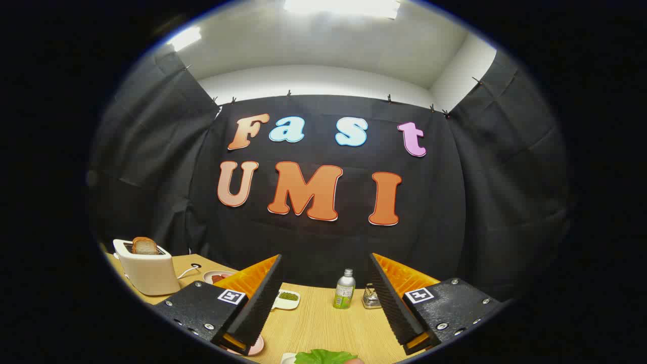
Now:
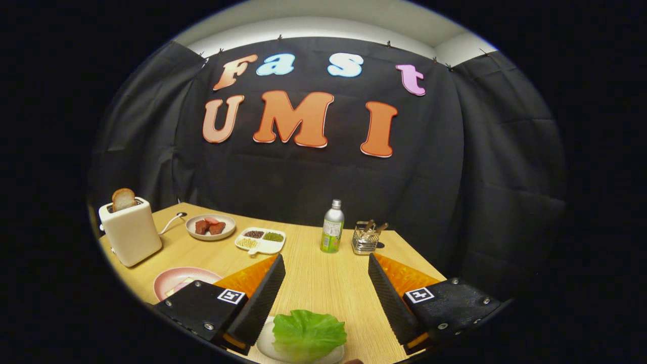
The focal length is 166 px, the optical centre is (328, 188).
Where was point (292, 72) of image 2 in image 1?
[303, 139]
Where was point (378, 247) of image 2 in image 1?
hidden
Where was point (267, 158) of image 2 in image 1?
[281, 228]
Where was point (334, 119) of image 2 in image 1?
[343, 191]
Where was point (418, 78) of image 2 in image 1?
[419, 136]
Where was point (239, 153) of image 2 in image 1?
[254, 219]
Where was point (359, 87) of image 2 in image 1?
[365, 156]
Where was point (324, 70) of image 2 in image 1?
[332, 139]
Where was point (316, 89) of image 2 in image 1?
[326, 162]
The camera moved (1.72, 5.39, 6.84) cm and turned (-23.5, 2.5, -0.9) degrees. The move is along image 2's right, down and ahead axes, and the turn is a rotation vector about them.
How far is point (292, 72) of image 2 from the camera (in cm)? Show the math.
Match in image 1: (303, 139)
Lens distortion: too large to triangulate
Depth by eye ≈ 69.3 cm
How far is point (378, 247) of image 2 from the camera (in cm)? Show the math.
Match in image 1: hidden, so can't triangulate
Depth by eye ≈ 54.8 cm
